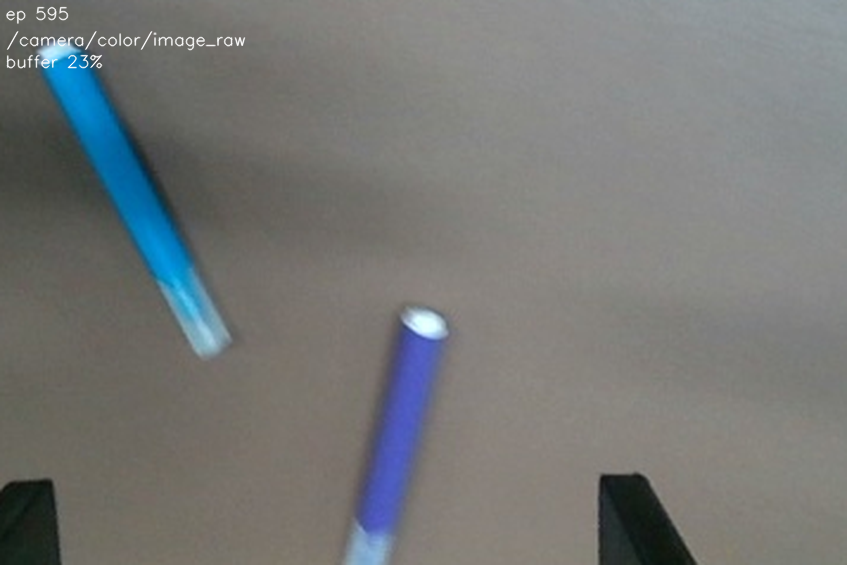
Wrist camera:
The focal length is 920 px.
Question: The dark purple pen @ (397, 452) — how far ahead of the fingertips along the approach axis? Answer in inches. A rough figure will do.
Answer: 8 inches

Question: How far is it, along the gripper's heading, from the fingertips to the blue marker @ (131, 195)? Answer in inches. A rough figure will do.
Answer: 7 inches

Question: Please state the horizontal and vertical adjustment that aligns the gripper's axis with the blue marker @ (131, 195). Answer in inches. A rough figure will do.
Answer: left: 3 inches, up: 1 inch

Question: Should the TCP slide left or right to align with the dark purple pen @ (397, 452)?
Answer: right

